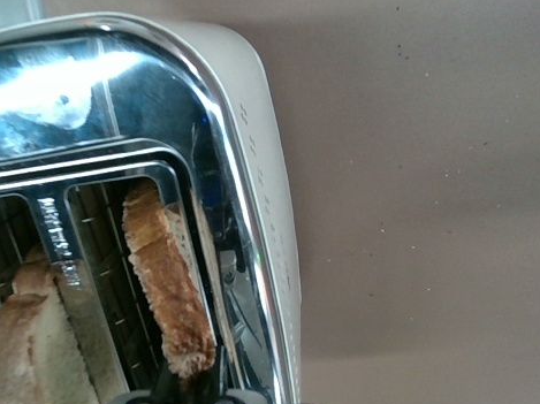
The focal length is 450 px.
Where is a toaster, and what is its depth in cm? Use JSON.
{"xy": [8, 140], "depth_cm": 15.7}
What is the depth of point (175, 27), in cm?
16.6
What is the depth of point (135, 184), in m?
0.17
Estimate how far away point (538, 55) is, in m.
0.28
